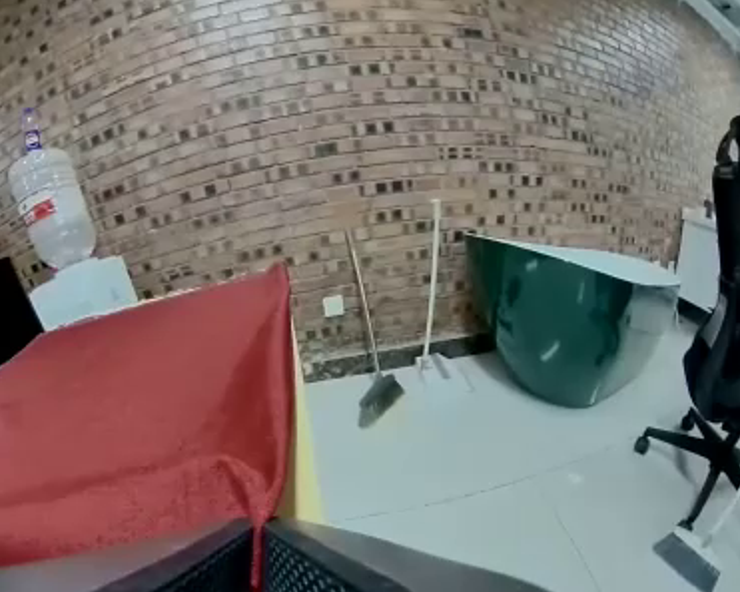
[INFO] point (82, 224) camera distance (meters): 0.79
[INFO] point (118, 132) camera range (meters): 0.93
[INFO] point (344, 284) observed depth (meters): 1.41
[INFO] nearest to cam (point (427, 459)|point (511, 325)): point (427, 459)
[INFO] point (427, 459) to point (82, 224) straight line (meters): 1.55
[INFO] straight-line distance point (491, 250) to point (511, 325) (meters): 0.32
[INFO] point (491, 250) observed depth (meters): 1.27
